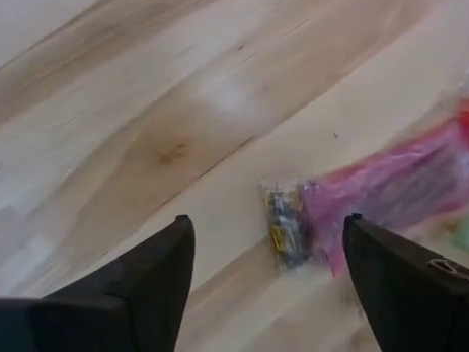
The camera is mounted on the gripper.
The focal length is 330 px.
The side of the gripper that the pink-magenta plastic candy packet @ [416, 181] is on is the right.
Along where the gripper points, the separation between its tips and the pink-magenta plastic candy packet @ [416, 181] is 8.3 centimetres.
